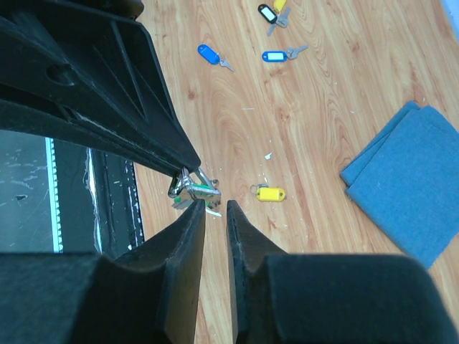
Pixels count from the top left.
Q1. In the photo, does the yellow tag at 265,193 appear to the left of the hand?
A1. No

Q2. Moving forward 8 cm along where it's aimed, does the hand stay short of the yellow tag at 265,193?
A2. Yes

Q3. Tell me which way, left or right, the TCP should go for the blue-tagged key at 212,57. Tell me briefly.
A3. To grasp the blue-tagged key at 212,57, the jaws have to slide left.

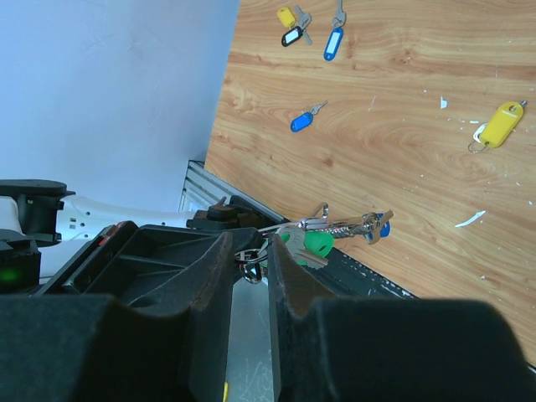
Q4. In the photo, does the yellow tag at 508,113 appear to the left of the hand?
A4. No

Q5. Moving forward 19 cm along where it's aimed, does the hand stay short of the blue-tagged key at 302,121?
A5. Yes

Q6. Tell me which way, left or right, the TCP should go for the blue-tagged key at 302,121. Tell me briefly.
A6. To grasp the blue-tagged key at 302,121, the jaws have to slide right.

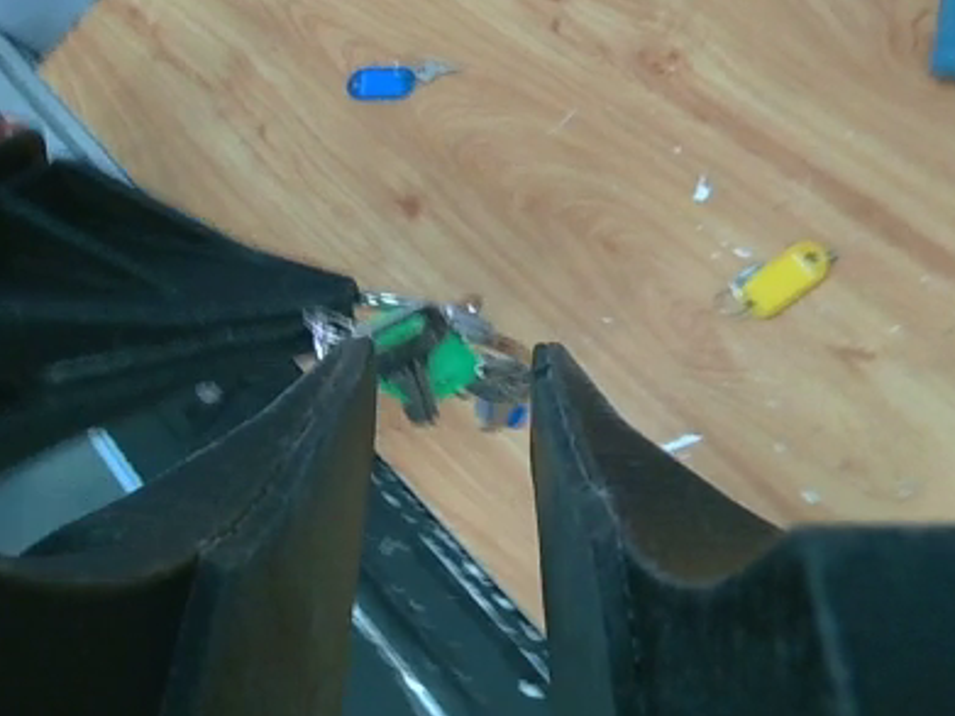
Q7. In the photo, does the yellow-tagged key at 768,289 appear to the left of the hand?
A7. No

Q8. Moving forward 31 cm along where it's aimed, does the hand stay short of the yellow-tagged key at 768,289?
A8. No

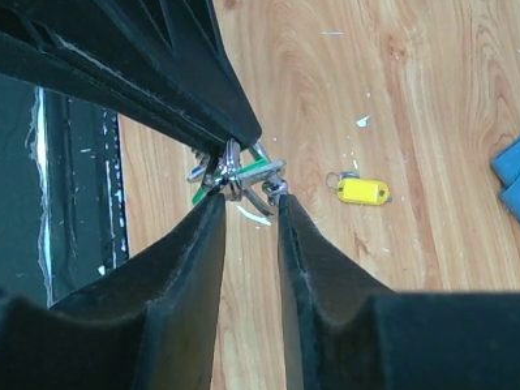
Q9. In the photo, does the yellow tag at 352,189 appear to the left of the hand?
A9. No

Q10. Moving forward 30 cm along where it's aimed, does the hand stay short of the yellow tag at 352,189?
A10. No

